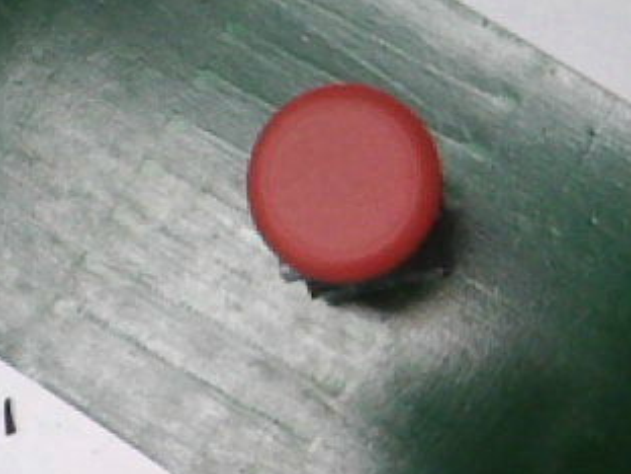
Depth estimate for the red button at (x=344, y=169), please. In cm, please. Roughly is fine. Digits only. 19
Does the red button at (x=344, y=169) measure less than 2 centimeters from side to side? No
